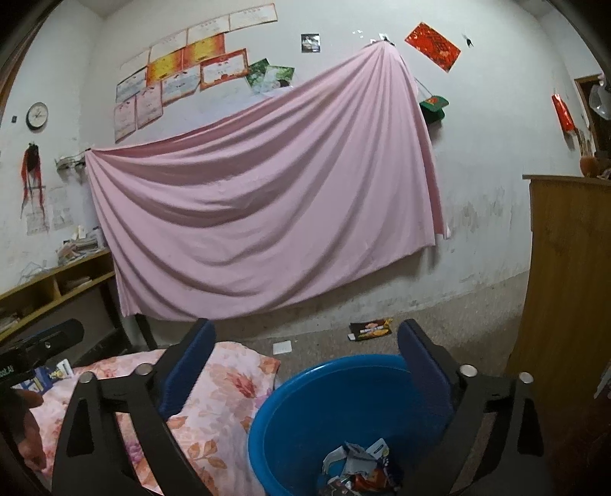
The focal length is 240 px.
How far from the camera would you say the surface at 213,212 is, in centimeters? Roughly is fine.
Roughly 102 centimeters.
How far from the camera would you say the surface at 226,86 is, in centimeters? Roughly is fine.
Roughly 93 centimeters.
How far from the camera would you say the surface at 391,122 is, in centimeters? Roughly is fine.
Roughly 90 centimeters.
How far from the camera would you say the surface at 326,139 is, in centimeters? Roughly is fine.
Roughly 95 centimeters.
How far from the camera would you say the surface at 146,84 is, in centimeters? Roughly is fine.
Roughly 89 centimeters.
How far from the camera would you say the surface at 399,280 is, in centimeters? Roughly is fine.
Roughly 114 centimeters.
